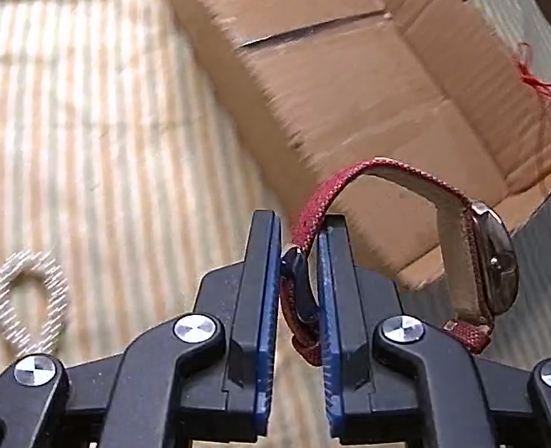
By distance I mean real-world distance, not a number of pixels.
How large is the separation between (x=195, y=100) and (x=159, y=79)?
0.024 metres

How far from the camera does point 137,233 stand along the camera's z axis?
0.247 meters

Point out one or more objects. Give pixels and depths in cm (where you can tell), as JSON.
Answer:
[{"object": "open cardboard box", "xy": [427, 89], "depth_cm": 34.1}, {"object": "wristwatch", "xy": [490, 273], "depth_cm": 12.4}, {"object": "looped white necklace", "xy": [25, 298]}]

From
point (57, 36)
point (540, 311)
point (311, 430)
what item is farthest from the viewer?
point (540, 311)

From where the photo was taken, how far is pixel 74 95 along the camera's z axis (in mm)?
259

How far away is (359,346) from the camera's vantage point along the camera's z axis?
0.083 meters

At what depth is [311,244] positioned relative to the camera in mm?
117

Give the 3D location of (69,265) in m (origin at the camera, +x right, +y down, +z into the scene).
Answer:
(-0.096, 0.023, 0.231)

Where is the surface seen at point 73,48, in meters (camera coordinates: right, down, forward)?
(-0.117, -0.095, 0.267)

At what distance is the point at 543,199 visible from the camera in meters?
0.259

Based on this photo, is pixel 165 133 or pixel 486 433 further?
pixel 165 133

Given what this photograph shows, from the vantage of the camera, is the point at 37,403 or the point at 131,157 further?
the point at 131,157

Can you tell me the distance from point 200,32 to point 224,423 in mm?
229

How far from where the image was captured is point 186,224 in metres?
0.257

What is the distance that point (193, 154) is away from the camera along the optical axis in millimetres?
271

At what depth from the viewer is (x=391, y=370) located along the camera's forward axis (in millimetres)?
81

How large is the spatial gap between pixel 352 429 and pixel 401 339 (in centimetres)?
1.7
